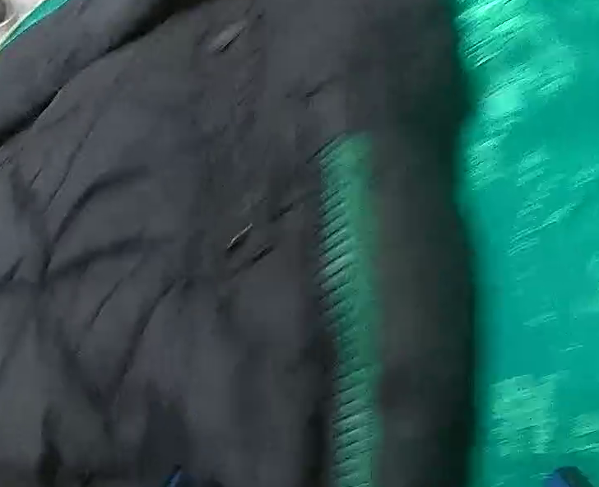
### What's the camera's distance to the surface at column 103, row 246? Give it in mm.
194 mm

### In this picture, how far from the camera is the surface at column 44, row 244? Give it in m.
0.220 m

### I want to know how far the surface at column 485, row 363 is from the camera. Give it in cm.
12.3 cm

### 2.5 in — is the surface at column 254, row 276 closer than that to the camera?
no

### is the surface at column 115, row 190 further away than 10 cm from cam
yes

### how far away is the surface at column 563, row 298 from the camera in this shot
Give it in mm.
119 mm

